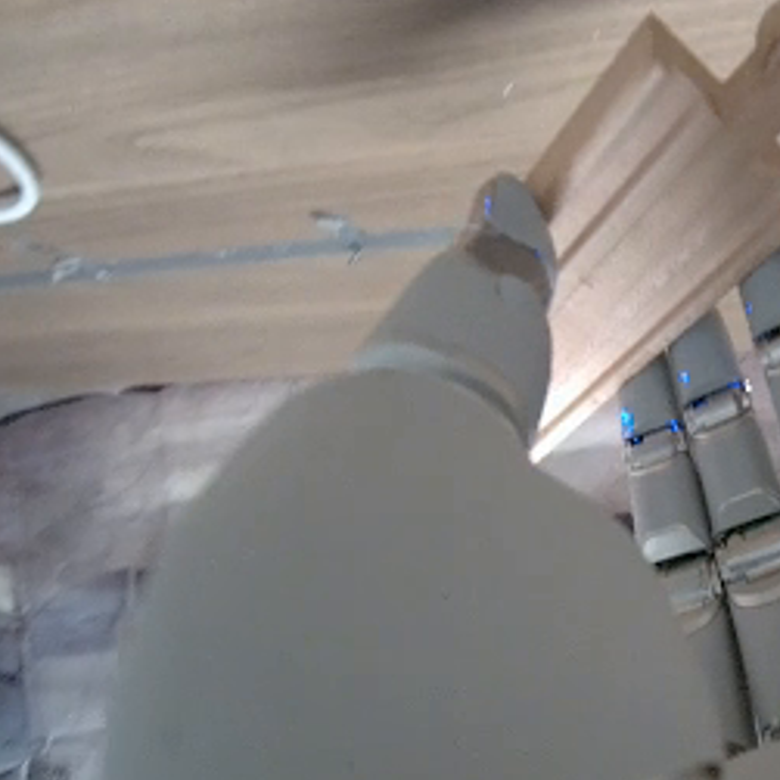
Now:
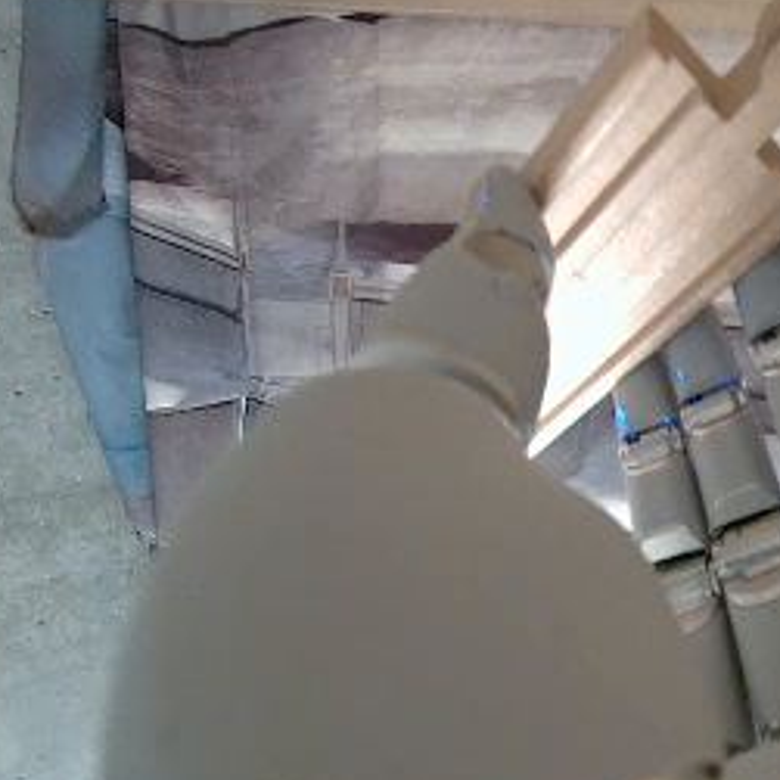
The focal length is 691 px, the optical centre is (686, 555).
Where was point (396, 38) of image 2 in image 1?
[178, 402]
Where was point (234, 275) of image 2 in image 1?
[12, 638]
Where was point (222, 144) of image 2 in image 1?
[0, 513]
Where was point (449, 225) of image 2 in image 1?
hidden
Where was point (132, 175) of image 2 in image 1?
out of view
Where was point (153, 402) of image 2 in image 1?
out of view
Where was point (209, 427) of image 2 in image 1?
out of view
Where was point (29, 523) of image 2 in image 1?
out of view
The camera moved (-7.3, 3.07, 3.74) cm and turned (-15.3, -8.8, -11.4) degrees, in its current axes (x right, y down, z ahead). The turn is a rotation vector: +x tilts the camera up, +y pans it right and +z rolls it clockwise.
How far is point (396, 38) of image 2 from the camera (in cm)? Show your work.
Match in image 1: (178, 402)
Lens distortion: small, but non-square pixels can throw off triangulation
Estimated depth ≈ 63.5 cm
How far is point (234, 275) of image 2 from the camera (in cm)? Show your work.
Match in image 1: (12, 638)
Lens distortion: small, but non-square pixels can throw off triangulation
Estimated depth ≈ 80.4 cm
